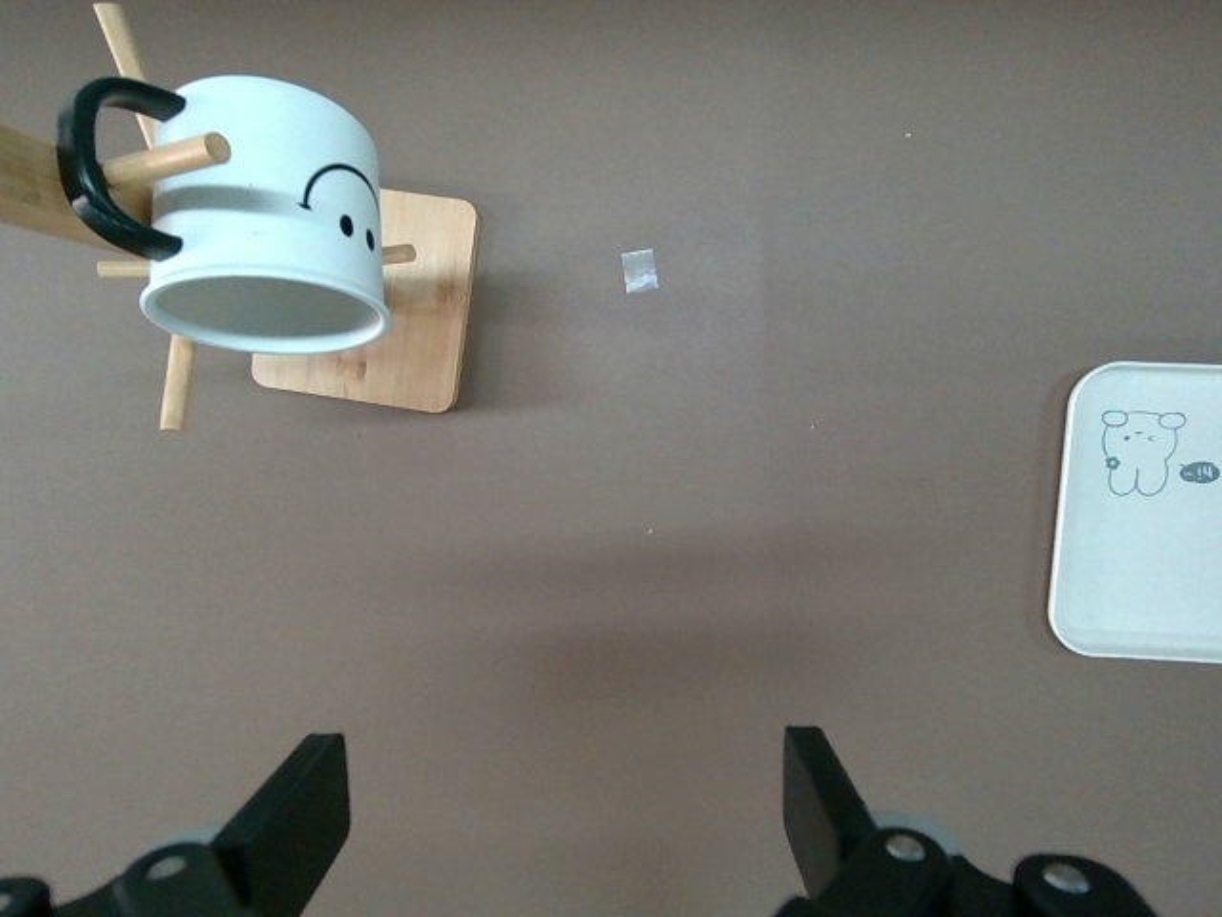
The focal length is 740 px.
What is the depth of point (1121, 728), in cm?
56.1
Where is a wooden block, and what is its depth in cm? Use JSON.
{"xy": [409, 371], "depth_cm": 56.2}
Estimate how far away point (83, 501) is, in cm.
59.8
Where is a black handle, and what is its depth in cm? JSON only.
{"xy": [83, 180], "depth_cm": 24.3}
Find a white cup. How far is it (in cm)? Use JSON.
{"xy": [260, 243], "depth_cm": 27.1}
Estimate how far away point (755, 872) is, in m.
0.590
